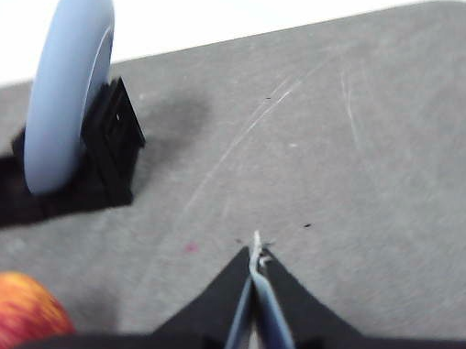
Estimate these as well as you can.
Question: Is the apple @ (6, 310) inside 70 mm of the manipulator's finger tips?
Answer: No

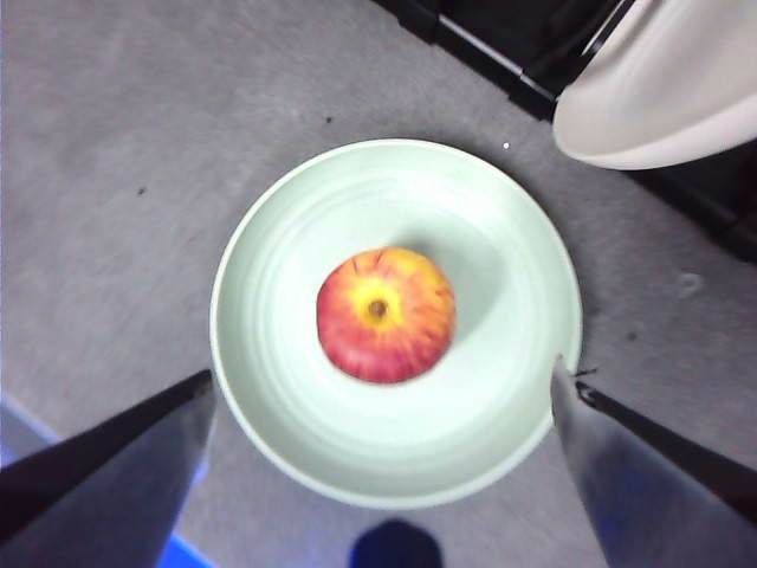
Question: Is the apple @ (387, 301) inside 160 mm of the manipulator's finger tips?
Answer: Yes

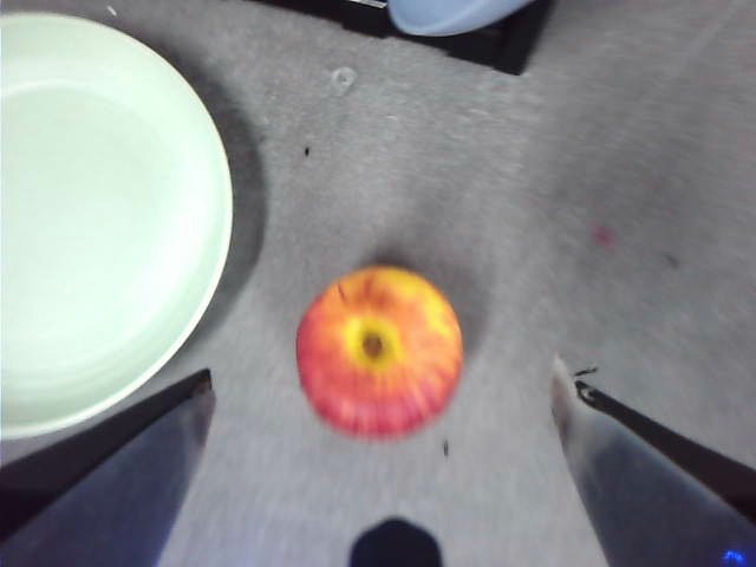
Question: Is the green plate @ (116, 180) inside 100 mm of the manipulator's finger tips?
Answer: No

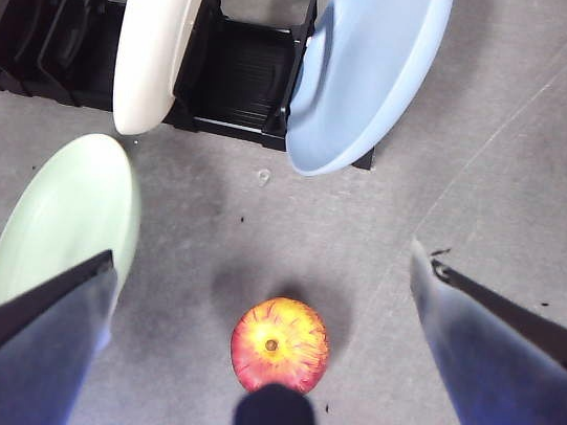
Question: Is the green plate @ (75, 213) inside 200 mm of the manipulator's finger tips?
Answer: No

